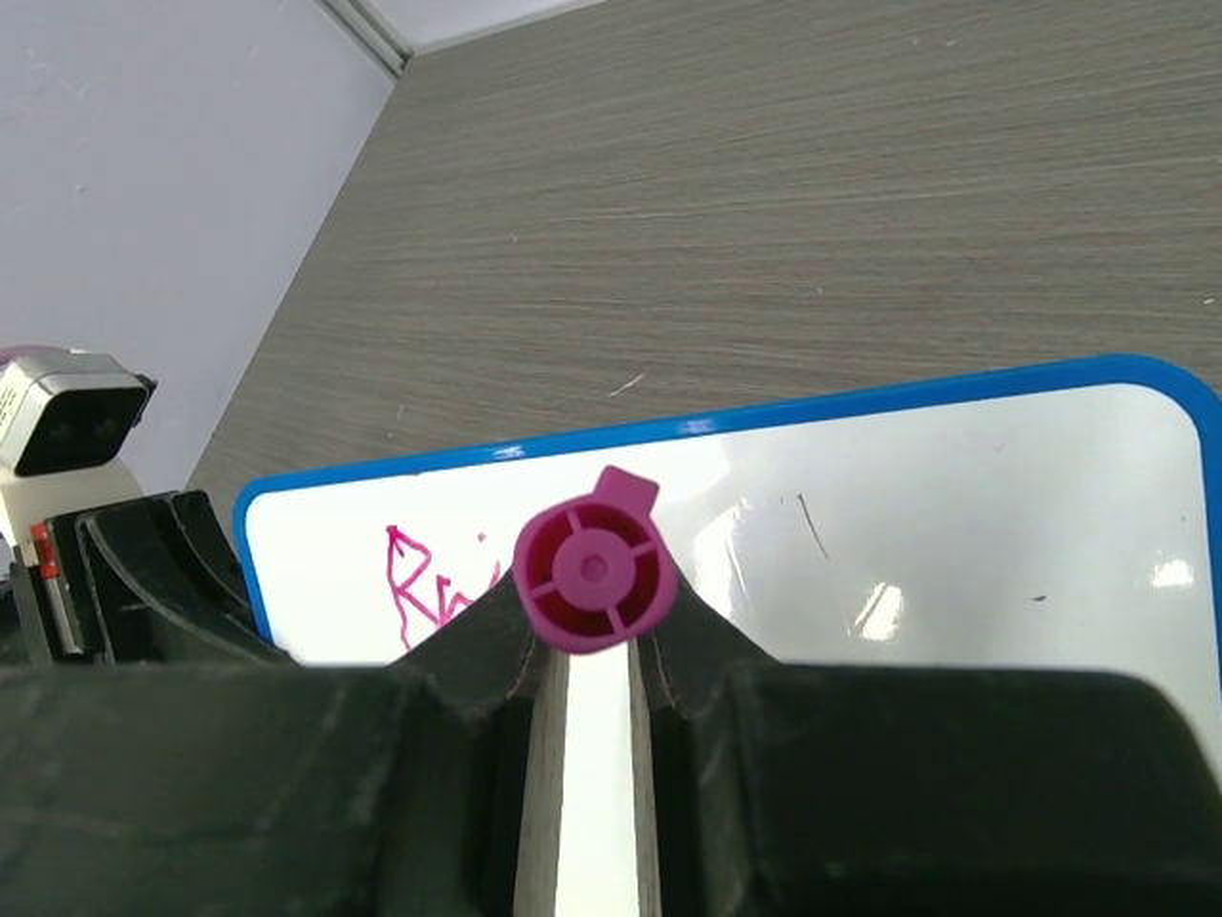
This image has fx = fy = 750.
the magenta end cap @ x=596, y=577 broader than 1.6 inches no
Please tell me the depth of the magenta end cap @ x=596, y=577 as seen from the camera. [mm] 83 millimeters
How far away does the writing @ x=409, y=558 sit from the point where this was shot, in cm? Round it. 24 centimeters
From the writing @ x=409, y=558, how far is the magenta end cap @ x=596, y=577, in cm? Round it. 17 centimeters
